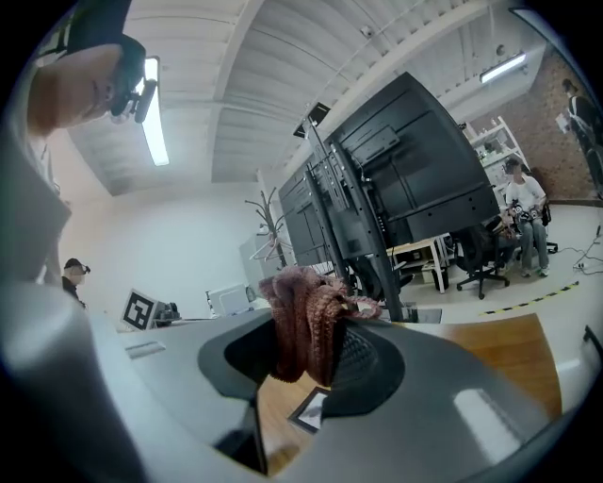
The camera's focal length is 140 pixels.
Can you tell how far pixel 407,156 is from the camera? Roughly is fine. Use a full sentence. Relative to the camera, pixel 407,156 sits at a depth of 0.42 m.
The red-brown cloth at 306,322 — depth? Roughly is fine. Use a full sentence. The depth at the red-brown cloth at 306,322 is 0.08 m.
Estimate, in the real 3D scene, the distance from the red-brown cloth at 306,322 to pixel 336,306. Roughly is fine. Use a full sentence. The direct distance between the red-brown cloth at 306,322 and pixel 336,306 works out to 0.02 m.
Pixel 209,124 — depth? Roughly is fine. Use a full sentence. Pixel 209,124 lies at roughly 1.12 m from the camera.
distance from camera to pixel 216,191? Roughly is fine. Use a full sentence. Pixel 216,191 appears at a camera distance of 2.09 m.
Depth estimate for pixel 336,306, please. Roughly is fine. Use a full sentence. The depth at pixel 336,306 is 0.08 m.
